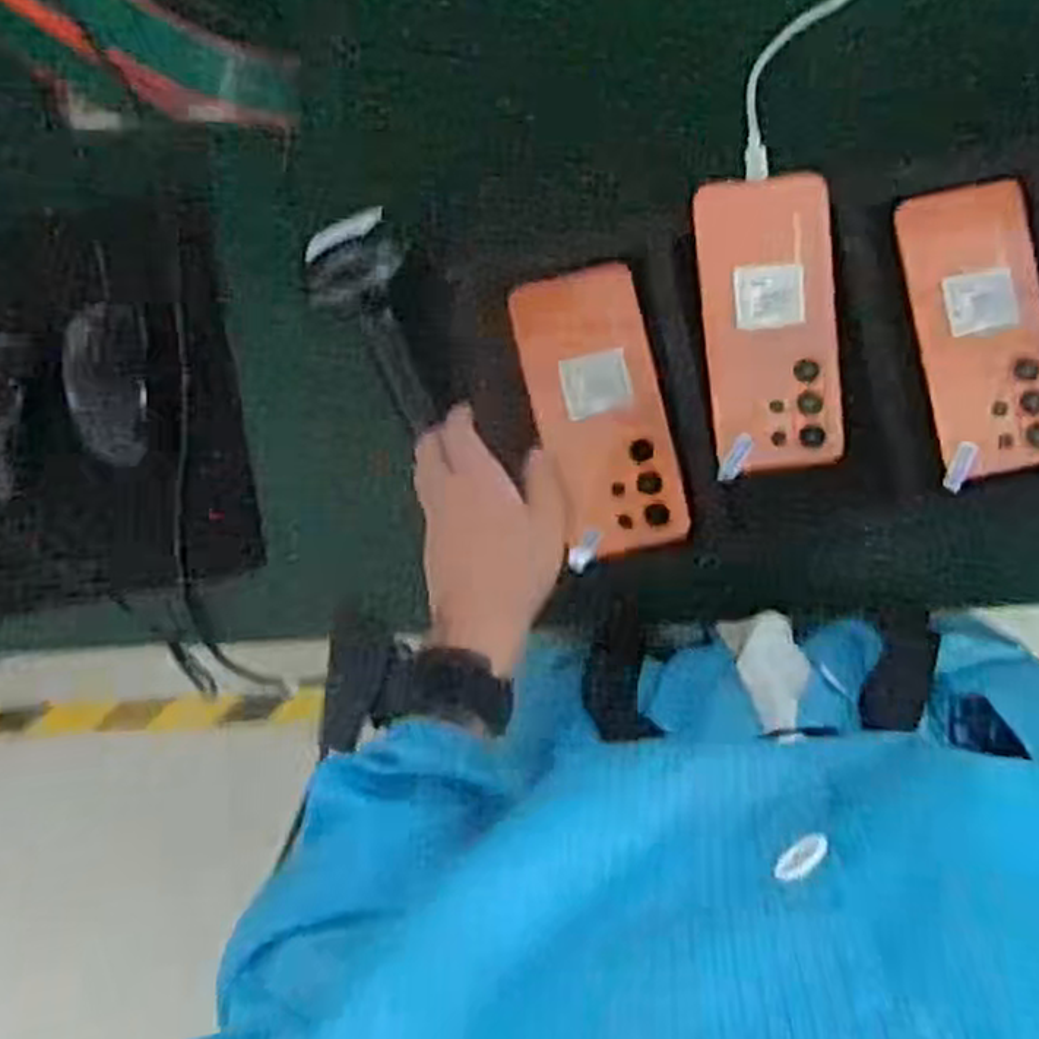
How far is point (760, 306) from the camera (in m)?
0.632
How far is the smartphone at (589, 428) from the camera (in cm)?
64.8
